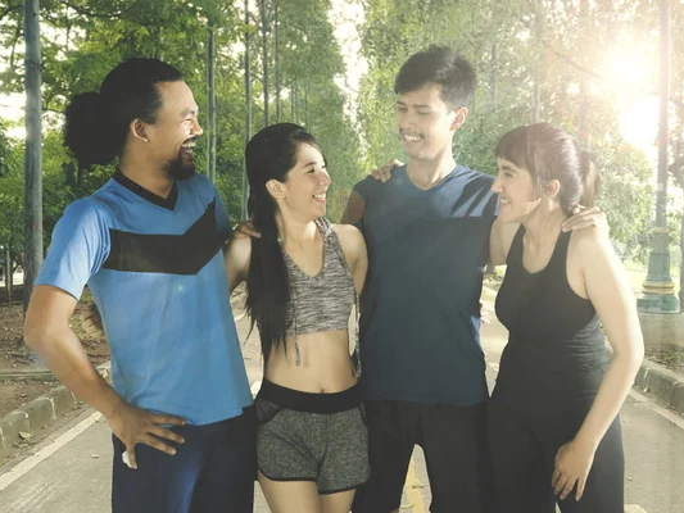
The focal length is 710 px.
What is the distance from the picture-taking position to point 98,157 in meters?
2.46

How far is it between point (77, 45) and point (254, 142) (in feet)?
50.1

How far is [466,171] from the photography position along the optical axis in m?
3.32

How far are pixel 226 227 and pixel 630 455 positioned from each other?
4481 millimetres

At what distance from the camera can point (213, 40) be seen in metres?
19.4

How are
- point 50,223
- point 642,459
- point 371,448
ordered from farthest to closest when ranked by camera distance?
point 50,223, point 642,459, point 371,448

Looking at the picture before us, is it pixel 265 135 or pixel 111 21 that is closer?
pixel 265 135

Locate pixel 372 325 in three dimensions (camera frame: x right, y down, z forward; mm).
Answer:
(135, 301, 3121)

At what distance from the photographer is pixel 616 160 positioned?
2366 centimetres

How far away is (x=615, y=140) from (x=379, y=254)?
19890 millimetres

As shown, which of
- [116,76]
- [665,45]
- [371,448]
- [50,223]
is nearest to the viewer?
[116,76]

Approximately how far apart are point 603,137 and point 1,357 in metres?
16.4

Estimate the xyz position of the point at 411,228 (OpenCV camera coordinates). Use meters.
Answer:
(0.31, -0.12, 3.14)

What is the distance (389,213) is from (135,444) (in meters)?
1.51

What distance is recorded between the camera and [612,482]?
2.55 m

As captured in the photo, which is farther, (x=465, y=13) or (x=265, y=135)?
(x=465, y=13)

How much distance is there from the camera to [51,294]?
2.12 meters

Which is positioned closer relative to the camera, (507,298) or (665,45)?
(507,298)

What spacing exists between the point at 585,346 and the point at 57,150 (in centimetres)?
1781

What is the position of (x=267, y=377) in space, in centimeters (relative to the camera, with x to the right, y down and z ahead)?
(-29, 47, 275)

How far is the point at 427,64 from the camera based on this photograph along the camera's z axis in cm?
326

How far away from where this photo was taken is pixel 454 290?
10.1 ft

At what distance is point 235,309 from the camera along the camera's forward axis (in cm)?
1639
